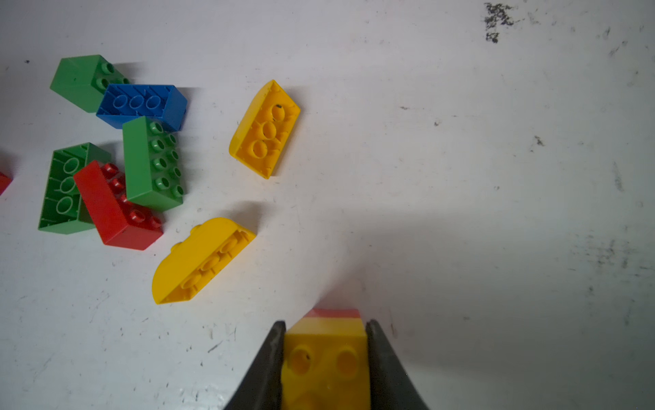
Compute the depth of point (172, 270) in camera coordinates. 14.3 cm
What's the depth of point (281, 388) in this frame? 7.7 cm
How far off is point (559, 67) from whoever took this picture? 19.7 cm
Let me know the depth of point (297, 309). 16.0 cm
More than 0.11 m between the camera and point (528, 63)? yes
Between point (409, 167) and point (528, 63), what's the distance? 14.2 cm
